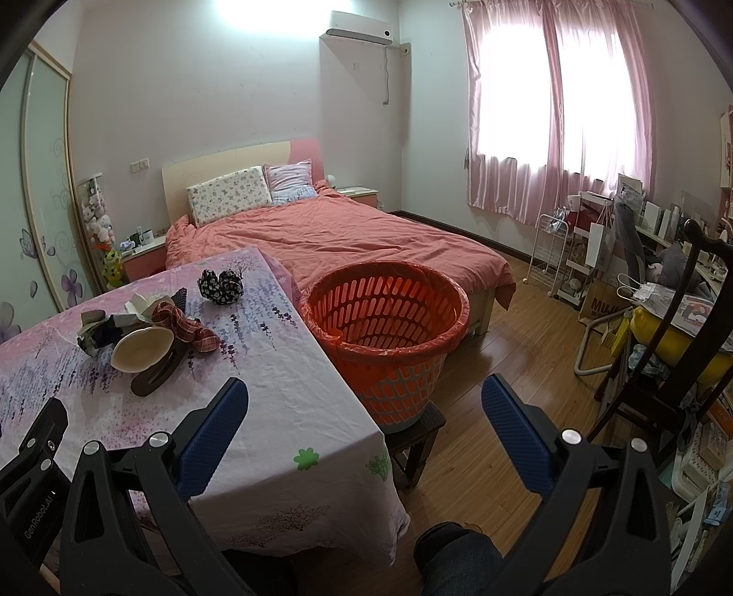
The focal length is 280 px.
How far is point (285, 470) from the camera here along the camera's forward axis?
210mm

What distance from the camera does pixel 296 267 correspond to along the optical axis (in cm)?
116.1

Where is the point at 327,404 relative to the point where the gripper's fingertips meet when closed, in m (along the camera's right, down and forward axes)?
(-0.041, 0.074, 0.149)

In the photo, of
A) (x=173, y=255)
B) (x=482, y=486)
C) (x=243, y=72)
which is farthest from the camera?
(x=243, y=72)

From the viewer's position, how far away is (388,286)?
0.607m

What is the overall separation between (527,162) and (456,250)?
1512 mm

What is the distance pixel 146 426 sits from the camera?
22.7 cm

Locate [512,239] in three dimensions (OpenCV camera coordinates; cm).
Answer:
(141.7, -57.1, 243.1)

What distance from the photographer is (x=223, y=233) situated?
67.29 inches

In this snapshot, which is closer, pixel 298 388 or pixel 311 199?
pixel 298 388

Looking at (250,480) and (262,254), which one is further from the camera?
(262,254)

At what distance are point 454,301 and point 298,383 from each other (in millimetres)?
314

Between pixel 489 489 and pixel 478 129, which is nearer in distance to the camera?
pixel 489 489

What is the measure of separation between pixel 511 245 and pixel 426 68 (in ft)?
7.251

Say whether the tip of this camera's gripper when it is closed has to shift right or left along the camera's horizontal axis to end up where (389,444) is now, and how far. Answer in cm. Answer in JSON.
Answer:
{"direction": "right", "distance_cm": 4.6}

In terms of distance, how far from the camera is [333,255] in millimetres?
1280

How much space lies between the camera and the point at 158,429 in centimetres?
22.6

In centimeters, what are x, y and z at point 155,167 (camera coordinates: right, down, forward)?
(-180.7, -112.1, 171.6)

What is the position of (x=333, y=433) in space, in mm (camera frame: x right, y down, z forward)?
(-31, 129, 246)

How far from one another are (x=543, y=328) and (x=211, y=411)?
1869 mm

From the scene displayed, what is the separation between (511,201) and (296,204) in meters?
1.902

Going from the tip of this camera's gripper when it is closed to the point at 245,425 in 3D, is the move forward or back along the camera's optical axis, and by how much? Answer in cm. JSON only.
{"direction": "forward", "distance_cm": 11.9}

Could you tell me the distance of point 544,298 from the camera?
181.0cm

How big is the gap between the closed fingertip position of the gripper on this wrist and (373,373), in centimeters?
25.4

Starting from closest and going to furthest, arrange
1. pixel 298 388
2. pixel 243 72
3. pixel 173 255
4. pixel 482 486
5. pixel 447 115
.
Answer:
pixel 298 388 → pixel 482 486 → pixel 173 255 → pixel 243 72 → pixel 447 115

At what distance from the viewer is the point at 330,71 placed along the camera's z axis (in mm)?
2206

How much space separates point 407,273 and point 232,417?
51.5 centimetres
